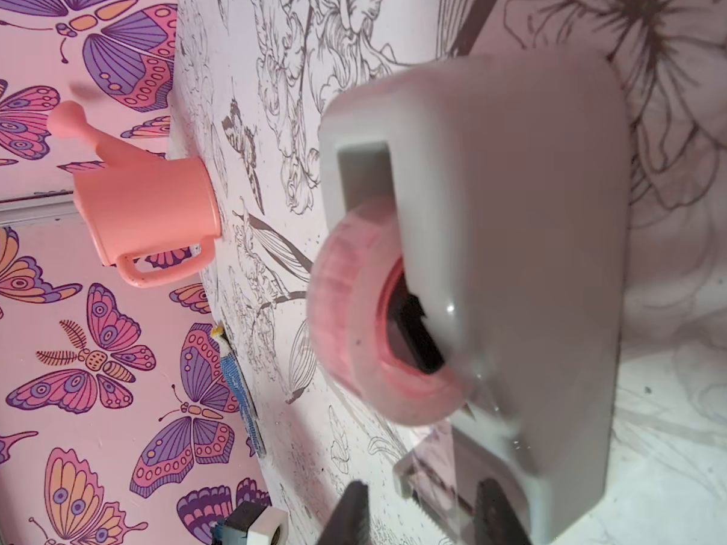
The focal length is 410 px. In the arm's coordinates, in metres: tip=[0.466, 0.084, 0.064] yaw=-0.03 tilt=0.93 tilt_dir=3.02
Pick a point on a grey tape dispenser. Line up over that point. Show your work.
Grey tape dispenser: at (534, 234)
Spot straight below the gripper: (492, 457)
Error right in the image ≈ 0.008 m
Error up in the image ≈ 0.060 m
Image right, in the arm's axes = (cos(yaw), sin(yaw)) = (cos(-0.03), sin(-0.03)) = (1.000, -0.030)
Image up, in the arm's axes = (-sin(yaw), cos(yaw)) = (0.030, 1.000)
Move = error right × image right + error up × image up = 0.008 × (1.000, -0.030) + 0.060 × (0.030, 1.000) = (0.010, 0.060) m
Target = tip + move = (0.466, 0.084) + (0.010, 0.060) = (0.476, 0.144) m
Length of the move = √(0.010² + 0.060²) = 0.061 m
Already lined up (within 0.02 m)? 0.061 ≥ 0.02, so no
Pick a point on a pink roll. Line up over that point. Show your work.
Pink roll: at (351, 320)
Spot straight below the gripper: (492, 457)
Error right in the image ≈ -0.008 m
Error up in the image ≈ 0.046 m
Image right, in the arm's axes = (cos(yaw), sin(yaw)) = (cos(-0.03), sin(-0.03)) = (1.000, -0.030)
Image up, in the arm's axes = (-sin(yaw), cos(yaw)) = (0.030, 1.000)
Move = error right × image right + error up × image up = -0.008 × (1.000, -0.030) + 0.046 × (0.030, 1.000) = (-0.007, 0.046) m
Target = tip + move = (0.466, 0.084) + (-0.007, 0.046) = (0.459, 0.130) m
Length of the move = √((-0.007)² + 0.046²) = 0.047 m
Already lined up (within 0.02 m)? 0.047 ≥ 0.02, so no
